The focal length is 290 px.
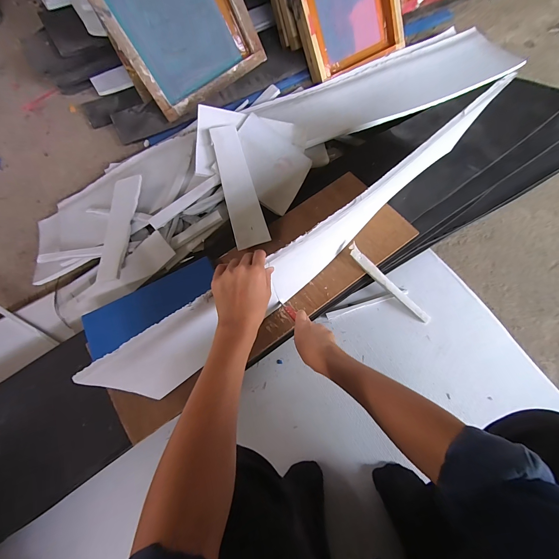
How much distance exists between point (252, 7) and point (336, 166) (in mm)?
687

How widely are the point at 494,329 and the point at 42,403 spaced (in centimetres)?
92.0

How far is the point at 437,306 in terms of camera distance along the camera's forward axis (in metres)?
0.64

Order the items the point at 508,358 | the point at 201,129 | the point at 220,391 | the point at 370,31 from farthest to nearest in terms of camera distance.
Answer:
1. the point at 370,31
2. the point at 201,129
3. the point at 508,358
4. the point at 220,391

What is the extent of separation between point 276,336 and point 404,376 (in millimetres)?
279

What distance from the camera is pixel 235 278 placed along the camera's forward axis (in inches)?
14.29

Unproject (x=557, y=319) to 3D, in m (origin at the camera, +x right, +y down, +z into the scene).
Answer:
(0.630, 0.092, 0.653)

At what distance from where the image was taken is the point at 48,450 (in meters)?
0.52

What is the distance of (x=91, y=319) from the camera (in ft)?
1.92

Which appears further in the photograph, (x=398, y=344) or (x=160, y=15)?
(x=160, y=15)

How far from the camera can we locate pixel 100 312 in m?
0.60

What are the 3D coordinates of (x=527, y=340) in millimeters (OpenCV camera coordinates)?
(552, 136, 640)

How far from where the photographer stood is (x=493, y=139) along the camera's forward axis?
0.73m

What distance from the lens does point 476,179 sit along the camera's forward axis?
700 mm

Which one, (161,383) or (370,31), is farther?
(370,31)

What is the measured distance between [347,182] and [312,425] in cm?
54.8

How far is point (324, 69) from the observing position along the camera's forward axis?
34.85 inches

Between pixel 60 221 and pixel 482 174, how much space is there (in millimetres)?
1087

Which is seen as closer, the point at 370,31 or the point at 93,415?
the point at 93,415

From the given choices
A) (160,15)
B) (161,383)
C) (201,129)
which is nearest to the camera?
(161,383)

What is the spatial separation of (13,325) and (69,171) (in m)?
0.49

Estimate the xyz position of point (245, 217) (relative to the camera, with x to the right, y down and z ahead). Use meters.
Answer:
(-0.076, -0.139, 0.647)

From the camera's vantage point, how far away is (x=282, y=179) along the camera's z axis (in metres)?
0.68
